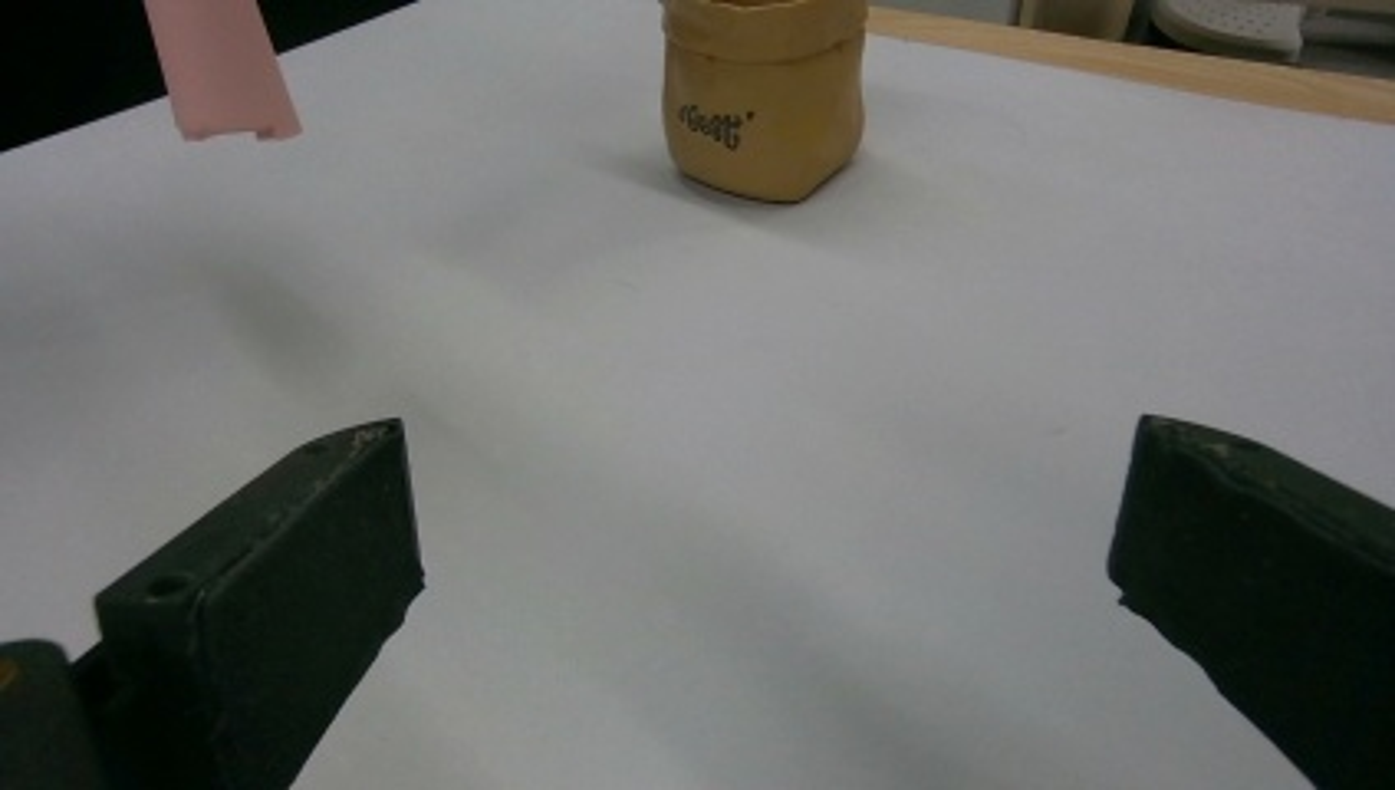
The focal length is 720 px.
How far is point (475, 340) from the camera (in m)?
0.26
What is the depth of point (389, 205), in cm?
33.8
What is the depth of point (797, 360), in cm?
22.7
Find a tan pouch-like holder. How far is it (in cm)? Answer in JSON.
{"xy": [761, 57], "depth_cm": 25.2}
